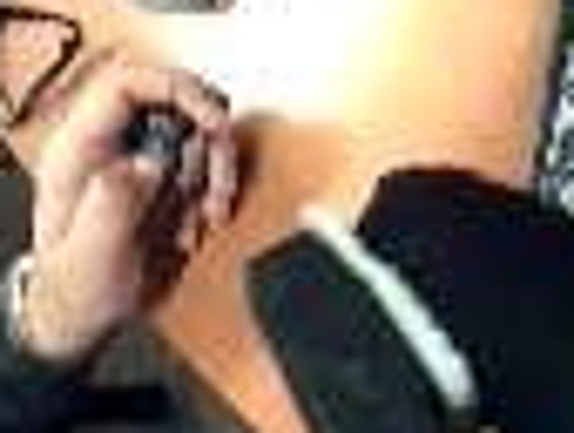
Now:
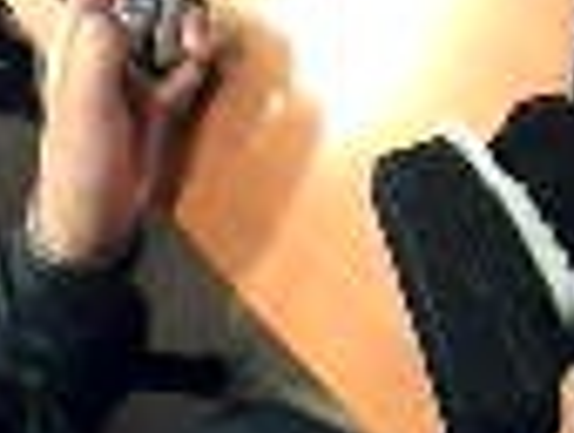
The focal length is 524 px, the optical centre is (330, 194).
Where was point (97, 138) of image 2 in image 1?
moved
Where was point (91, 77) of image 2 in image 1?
moved
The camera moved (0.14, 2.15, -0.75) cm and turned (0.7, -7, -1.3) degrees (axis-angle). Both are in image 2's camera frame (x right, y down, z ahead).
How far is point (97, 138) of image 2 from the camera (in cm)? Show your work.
Match in image 1: it moved, so can't triangulate
Estimated depth ≈ 18.1 cm
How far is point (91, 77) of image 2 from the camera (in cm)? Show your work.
Match in image 1: it moved, so can't triangulate
Estimated depth ≈ 17.1 cm
